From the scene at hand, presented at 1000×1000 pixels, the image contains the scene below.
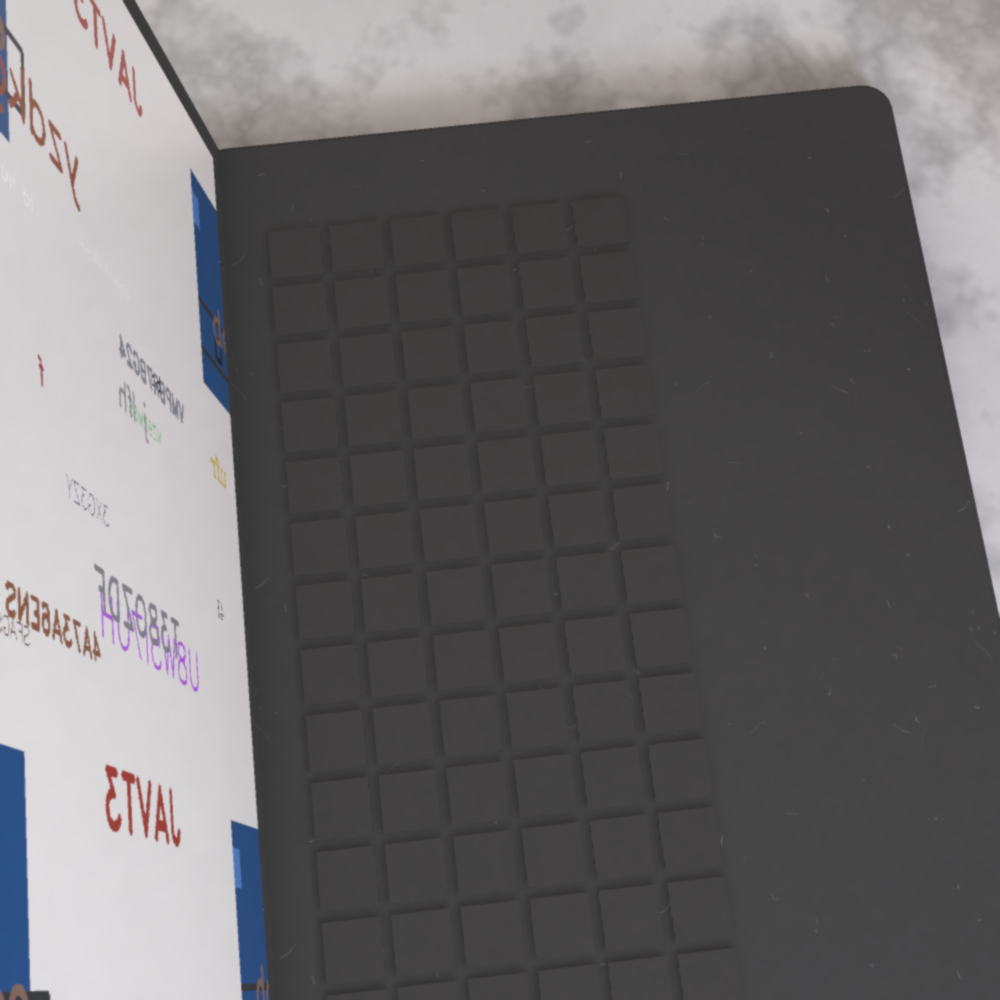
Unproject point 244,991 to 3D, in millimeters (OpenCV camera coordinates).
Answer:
(-64, 123, 396)

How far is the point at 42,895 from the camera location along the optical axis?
27.7 centimetres

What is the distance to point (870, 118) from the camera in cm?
50.6

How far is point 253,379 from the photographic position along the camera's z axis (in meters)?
0.480

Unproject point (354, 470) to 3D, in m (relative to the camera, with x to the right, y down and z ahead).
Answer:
(-0.043, -0.009, 0.470)

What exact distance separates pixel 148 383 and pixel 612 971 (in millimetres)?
198

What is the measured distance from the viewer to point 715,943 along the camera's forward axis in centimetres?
43.1

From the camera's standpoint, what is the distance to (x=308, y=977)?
42.9cm

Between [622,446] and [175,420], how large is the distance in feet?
0.448

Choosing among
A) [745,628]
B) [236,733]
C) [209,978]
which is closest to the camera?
[209,978]

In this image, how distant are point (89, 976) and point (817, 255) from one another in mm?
311

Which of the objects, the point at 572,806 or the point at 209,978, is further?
the point at 572,806

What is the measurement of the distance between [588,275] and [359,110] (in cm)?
9.9

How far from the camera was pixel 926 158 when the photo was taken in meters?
0.516

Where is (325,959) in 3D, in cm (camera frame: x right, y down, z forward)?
(-4.7, 12.4, 42.9)

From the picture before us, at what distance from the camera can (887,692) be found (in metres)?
0.452

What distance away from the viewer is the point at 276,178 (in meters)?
0.500

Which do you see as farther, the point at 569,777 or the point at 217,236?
the point at 217,236

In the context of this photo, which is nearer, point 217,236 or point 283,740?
point 283,740

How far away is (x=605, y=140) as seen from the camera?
1.653 feet

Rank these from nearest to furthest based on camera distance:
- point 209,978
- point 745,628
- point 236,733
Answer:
point 209,978 < point 236,733 < point 745,628

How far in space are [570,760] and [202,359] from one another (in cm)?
15.2

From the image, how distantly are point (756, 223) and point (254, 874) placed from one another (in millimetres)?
247
